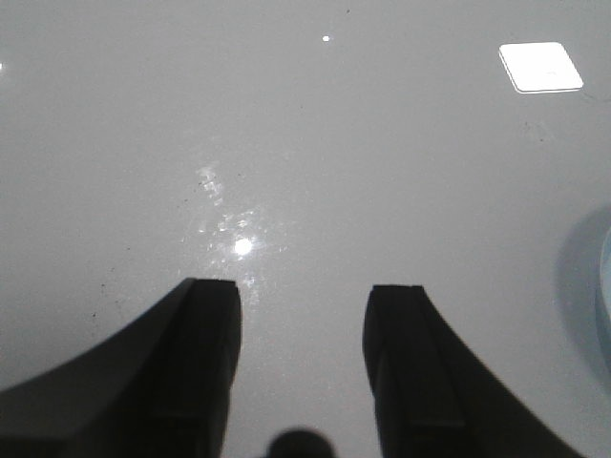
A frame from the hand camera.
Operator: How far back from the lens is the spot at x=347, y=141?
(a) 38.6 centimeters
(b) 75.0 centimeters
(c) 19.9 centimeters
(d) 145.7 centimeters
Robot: a
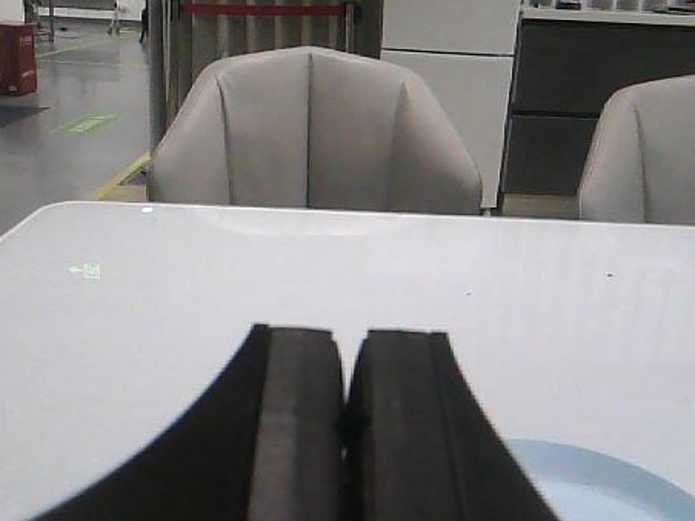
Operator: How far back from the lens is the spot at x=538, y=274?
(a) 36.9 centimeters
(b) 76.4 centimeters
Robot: b
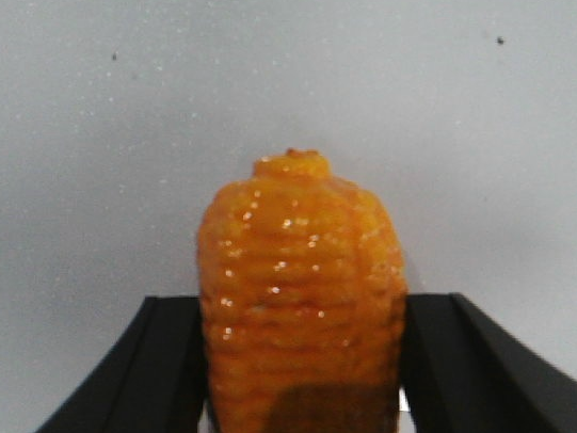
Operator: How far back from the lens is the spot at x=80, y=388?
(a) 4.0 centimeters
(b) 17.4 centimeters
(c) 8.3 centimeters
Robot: c
